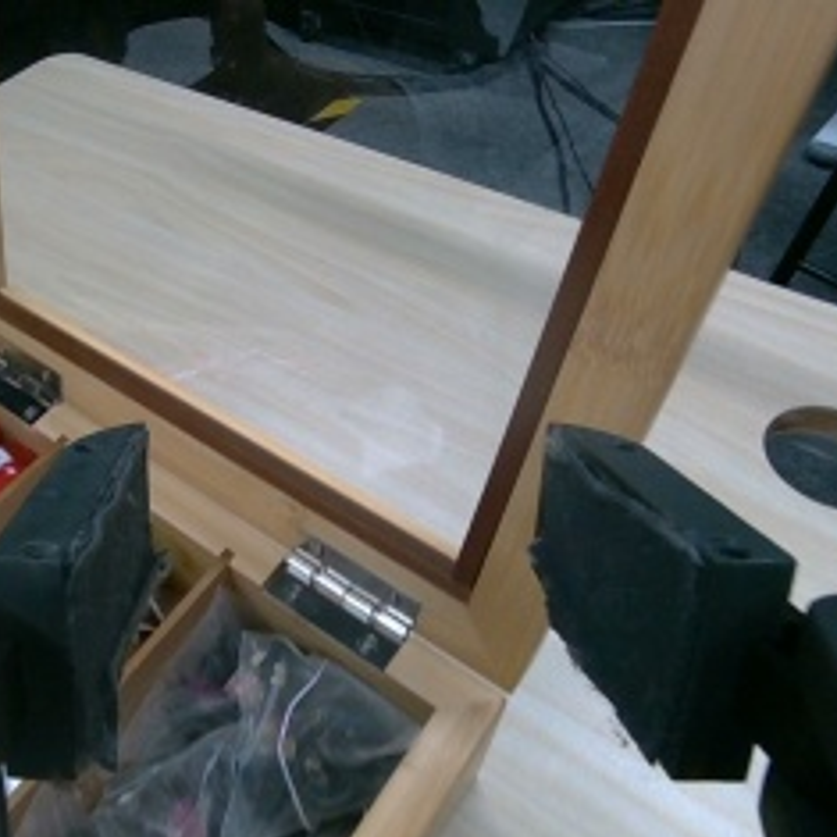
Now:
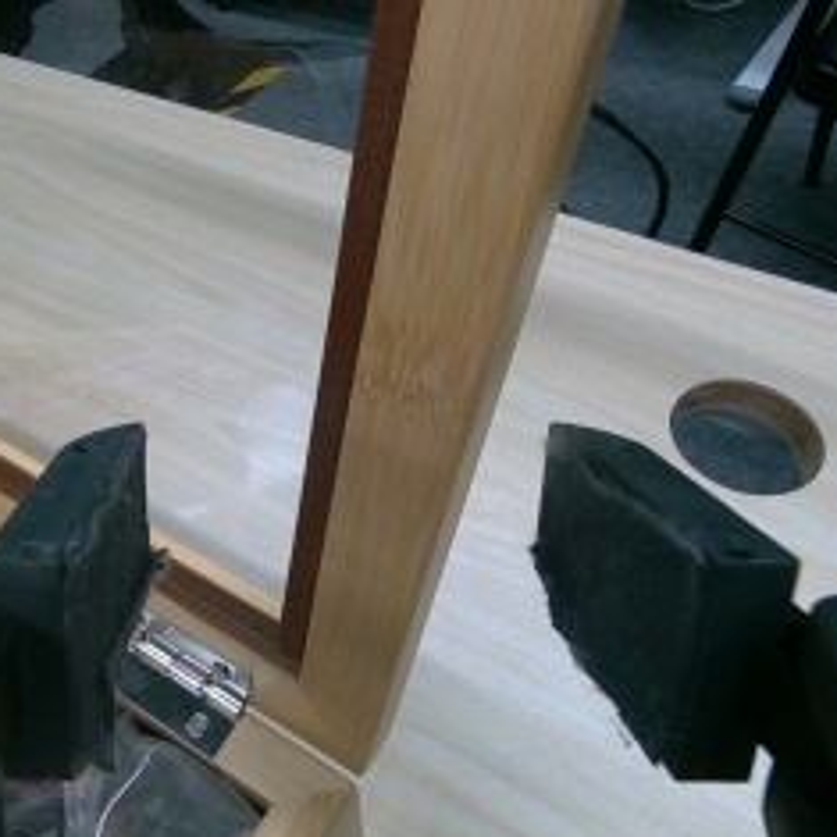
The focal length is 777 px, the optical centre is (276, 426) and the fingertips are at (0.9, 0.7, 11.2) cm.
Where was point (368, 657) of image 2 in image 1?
[528, 593]
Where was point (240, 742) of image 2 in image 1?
[406, 660]
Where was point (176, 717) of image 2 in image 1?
[348, 638]
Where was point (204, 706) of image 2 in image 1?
[373, 630]
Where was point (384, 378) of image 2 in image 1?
[598, 342]
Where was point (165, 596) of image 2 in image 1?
[349, 534]
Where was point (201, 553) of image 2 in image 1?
[382, 499]
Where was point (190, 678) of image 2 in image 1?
[362, 606]
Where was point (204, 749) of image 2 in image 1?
[375, 664]
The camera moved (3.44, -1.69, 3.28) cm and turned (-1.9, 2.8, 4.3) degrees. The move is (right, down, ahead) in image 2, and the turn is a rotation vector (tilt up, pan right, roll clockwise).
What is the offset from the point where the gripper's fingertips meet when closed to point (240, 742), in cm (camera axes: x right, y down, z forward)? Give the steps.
Match in image 1: (406, 660)
Lens distortion: small
Corrected for the turn = (406, 660) rotated by (1.9, -2.8, -4.3) degrees = (382, 622)
Disparity in x = 382 − 240 = 142 px
Pixels from centre = 382 − 276 = 106 px
Depth = (focal length × move right − pixels from centre × move ahead) ÷ disparity = (777 × 3.44 − 106 × 3.28) ÷ 142 = (2672.88 − 347.68) ÷ 142 = 2325.2 ÷ 142 = 16.4 cm
Right of the camera = (x − centre x) × depth ÷ focal length = (240 − 276) × 16.4 ÷ 777 = -0.8 cm
Down from the camera = (y − centre y) × depth ÷ focal length = (742 − 426) × 16.4 ÷ 777 = 6.7 cm
Offset = (right, down, depth) − fingertips = (-0.8, 6.7, 16.4) − (0.9, 0.7, 11.2) = (-1.7, 6.0, 5.2) cm
Between the fingers? no
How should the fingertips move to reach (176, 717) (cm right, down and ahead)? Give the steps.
Match in image 1: (348, 638)
Lens distortion: small
Corrected for the turn = (348, 638) rotated by (1.9, -2.8, -4.3) degrees = (324, 605)
Disparity in x = 324 − 176 = 148 px
Pixels from centre = 324 − 276 = 48 px
Depth = (focal length × move right − pixels from centre × move ahead) ÷ disparity = (777 × 3.44 − 48 × 3.28) ÷ 148 = (2672.88 − 157.44) ÷ 148 = 2515.44 ÷ 148 = 17.0 cm
Right of the camera = (x − centre x) × depth ÷ focal length = (176 − 276) × 17.0 ÷ 777 = -2.2 cm
Down from the camera = (y − centre y) × depth ÷ focal length = (717 − 426) × 17.0 ÷ 777 = 6.4 cm
Offset = (right, down, depth) − fingertips = (-2.2, 6.4, 17.0) − (0.9, 0.7, 11.2) = (-3.1, 5.7, 5.8) cm
Between the fingers? no
